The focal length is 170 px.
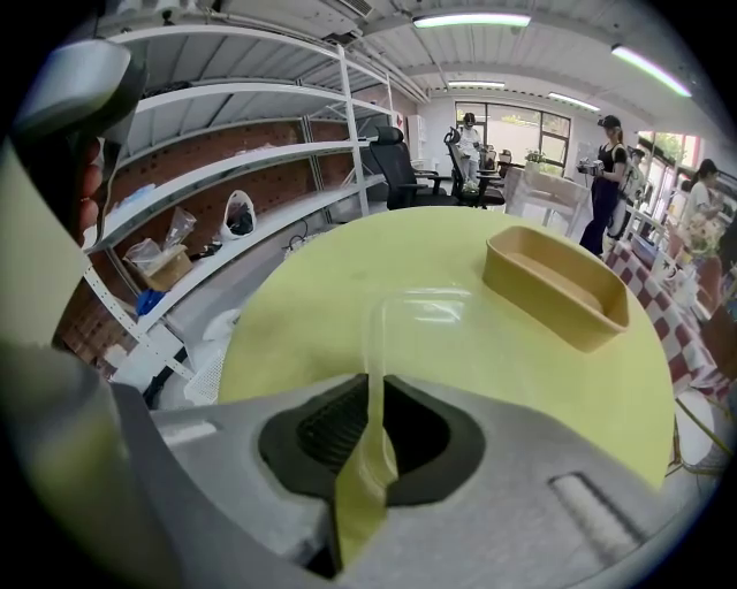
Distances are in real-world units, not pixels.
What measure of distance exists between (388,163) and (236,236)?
4.374ft

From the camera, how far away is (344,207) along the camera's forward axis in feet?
8.331

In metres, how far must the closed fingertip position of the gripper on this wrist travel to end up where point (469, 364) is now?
0.087

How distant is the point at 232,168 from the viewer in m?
0.662

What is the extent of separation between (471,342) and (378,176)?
2615mm

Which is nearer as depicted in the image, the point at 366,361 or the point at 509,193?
the point at 366,361

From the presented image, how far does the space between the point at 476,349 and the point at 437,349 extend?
34 millimetres

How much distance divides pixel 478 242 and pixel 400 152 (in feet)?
5.648

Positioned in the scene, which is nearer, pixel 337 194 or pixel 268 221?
pixel 268 221

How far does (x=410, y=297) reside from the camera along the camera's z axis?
0.185m

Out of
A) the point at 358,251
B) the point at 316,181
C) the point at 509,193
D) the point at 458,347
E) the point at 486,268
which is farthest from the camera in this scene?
the point at 316,181

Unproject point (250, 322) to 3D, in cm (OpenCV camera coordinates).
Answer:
(-15.2, 4.3, 18.9)

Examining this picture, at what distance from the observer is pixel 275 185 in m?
1.495

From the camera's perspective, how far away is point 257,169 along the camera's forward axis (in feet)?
4.136

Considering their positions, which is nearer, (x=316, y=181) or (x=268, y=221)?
(x=268, y=221)

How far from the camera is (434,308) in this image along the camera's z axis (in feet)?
0.556

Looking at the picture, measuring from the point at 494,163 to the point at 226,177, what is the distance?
21.146 ft

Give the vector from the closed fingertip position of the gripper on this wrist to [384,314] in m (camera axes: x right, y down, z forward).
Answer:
(0.019, -0.027, 0.067)

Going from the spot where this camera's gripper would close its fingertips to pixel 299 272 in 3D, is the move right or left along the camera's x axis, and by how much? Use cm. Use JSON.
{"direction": "left", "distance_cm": 10.3}

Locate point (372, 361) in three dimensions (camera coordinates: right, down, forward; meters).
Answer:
(0.000, 0.061, 0.138)

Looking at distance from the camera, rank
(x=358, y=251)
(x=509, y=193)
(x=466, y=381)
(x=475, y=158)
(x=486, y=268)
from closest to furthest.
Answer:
(x=466, y=381)
(x=486, y=268)
(x=358, y=251)
(x=509, y=193)
(x=475, y=158)

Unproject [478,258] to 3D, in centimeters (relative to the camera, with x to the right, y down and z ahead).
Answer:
(14.9, -4.3, 22.1)

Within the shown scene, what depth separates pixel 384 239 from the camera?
0.959 feet

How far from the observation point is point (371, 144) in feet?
4.114

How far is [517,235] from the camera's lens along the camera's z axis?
19.1 cm

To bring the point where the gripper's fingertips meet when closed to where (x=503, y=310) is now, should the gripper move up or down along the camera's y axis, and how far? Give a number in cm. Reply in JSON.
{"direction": "up", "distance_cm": 3.1}

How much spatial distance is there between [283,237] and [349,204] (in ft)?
4.383
